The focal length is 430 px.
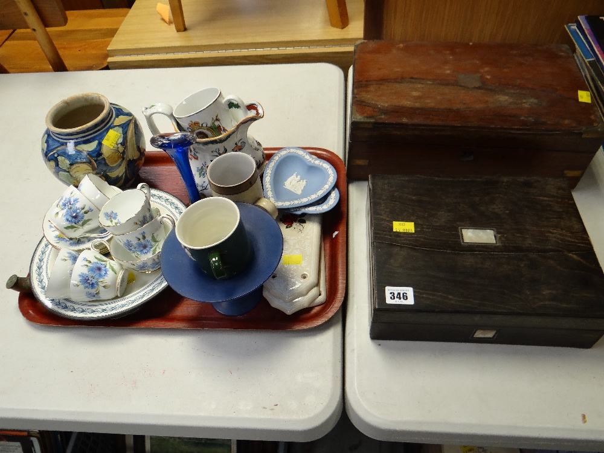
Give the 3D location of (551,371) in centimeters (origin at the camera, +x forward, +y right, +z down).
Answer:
(66, 39, 23)

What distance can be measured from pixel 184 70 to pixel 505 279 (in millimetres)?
1067

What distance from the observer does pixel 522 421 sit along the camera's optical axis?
62cm

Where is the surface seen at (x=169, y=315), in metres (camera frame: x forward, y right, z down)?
(0.75, -0.23, 0.16)

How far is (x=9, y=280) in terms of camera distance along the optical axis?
73cm

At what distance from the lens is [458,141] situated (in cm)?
82

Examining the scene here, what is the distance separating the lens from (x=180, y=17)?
1.46m

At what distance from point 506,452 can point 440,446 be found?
0.45 ft

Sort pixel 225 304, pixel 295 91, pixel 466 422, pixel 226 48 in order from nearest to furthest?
pixel 466 422
pixel 225 304
pixel 295 91
pixel 226 48

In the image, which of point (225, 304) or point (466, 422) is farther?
point (225, 304)

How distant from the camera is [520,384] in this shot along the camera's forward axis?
652mm

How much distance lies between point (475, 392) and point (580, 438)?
0.47 feet

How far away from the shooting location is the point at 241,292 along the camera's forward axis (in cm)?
64

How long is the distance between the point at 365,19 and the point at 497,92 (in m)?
0.50

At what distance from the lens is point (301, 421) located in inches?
24.6

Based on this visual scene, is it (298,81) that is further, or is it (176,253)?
(298,81)

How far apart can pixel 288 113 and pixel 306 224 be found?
1.33ft

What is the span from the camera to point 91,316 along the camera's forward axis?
0.73m

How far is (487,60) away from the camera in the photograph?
36.3 inches

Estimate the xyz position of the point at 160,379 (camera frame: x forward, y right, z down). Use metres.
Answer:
(0.69, -0.23, 0.25)

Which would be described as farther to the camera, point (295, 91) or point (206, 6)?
point (206, 6)

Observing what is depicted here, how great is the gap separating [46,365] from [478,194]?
2.62ft

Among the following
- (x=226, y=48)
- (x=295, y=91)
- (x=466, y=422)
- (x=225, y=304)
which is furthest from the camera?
(x=226, y=48)
